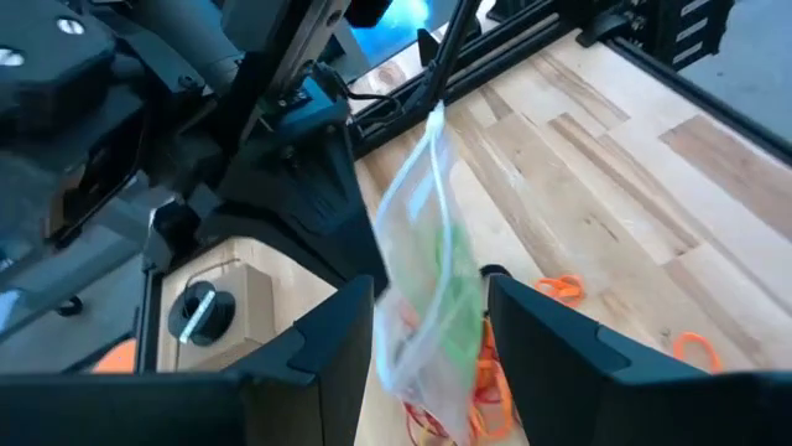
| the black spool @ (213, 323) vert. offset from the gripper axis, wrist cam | 7.8 in down |
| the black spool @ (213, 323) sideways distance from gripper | 8.6 in left |
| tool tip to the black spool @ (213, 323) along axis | 11.2 in |
